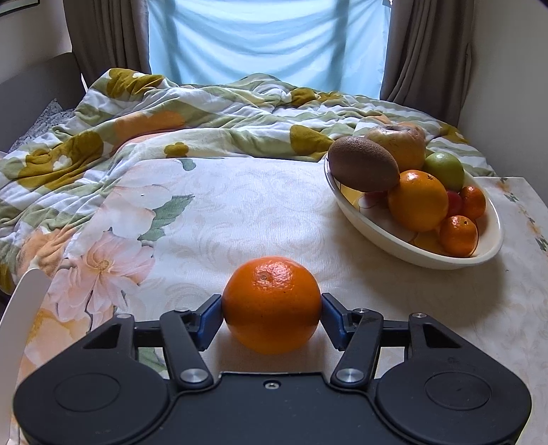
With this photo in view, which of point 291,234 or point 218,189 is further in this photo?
point 218,189

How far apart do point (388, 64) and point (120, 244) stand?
1.413 m

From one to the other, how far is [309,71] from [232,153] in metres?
0.937

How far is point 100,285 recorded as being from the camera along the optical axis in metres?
0.170

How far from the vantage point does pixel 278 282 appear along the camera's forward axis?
4.92 inches

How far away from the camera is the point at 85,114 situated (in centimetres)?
72.9

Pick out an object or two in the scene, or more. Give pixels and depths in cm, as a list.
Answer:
- floral-clothed counter (257, 212): 23.5 cm
- cream oval bowl (389, 236): 16.9 cm

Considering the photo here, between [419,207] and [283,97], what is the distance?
89.6 centimetres

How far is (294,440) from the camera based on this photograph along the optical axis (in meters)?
0.039

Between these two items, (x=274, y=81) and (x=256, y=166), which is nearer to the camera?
(x=256, y=166)

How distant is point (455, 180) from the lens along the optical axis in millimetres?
222

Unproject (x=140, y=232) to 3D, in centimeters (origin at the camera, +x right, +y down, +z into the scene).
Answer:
(-11.9, 0.7, 21.3)

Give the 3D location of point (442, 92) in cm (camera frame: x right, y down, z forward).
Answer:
(88.6, -70.3, 106.5)

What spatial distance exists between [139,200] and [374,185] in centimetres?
22.2

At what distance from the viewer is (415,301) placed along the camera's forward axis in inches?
6.65

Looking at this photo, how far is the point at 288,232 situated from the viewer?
0.217m

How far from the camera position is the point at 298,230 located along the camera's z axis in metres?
0.218
